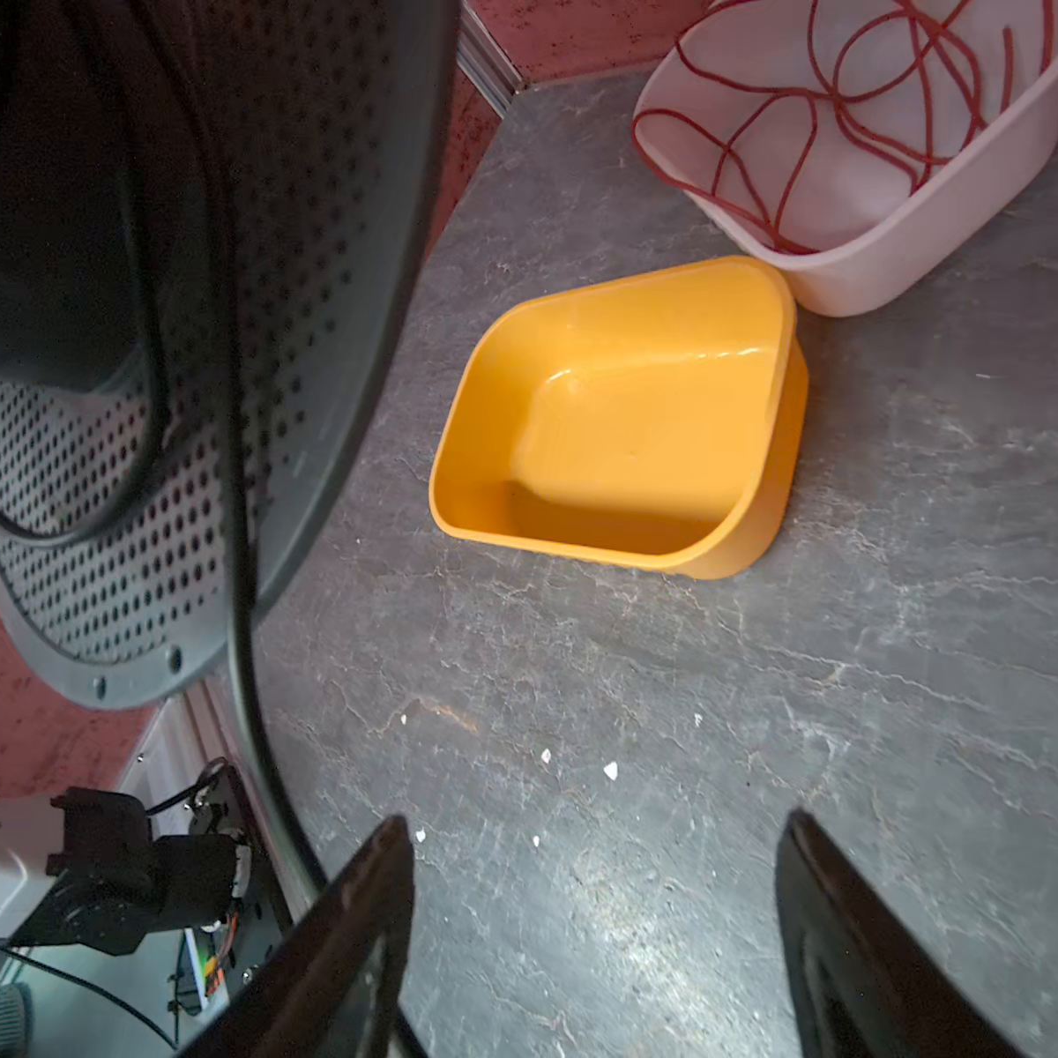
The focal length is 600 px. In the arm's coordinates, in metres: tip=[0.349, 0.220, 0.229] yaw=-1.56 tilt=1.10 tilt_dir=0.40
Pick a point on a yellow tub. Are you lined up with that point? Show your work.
Yellow tub: pixel (622, 435)
Where the gripper would land if lowered straight down: (886, 857)
Error right in the image ≈ -0.111 m
Error up in the image ≈ 0.239 m
Image right, in the arm's axes = (cos(yaw), sin(yaw)) = (cos(-1.56), sin(-1.56)) = (0.011, -1.000)
Image up, in the arm's axes = (-sin(yaw), cos(yaw)) = (1.000, 0.011)
Move = error right × image right + error up × image up = -0.111 × (0.011, -1.000) + 0.239 × (1.000, 0.011) = (0.238, 0.114) m
Target = tip + move = (0.349, 0.220) + (0.238, 0.114) = (0.587, 0.334) m
Distance to move = √(0.238² + 0.114²) = 0.264 m
Lined up (within 0.02 m)? 0.264 ≥ 0.02, so no
